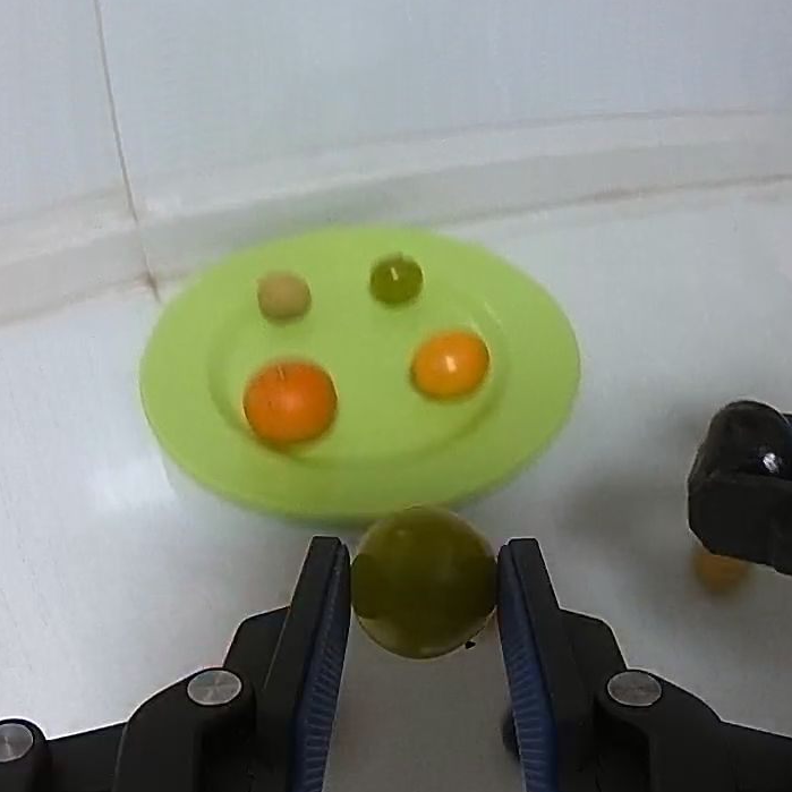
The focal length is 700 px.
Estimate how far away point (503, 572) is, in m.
0.11
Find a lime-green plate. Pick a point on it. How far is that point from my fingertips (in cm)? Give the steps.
Where the fingertips would meet: at (421, 563), depth ≈ 13.1 cm
Lime-green plate: at (396, 449), depth ≈ 31.2 cm
Ahead = object depth − fingertip depth = 31.2 − 13.1 = 18.1 cm
Right of the fingertips ≈ -1.2 cm
Down from the fingertips ≈ -0.4 cm
Total distance = √(ahead² + right² + down²) = √(18.1² + (-1.2)² + (-0.4)²) = 18.1 cm
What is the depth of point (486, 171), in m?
0.46
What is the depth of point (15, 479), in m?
0.29
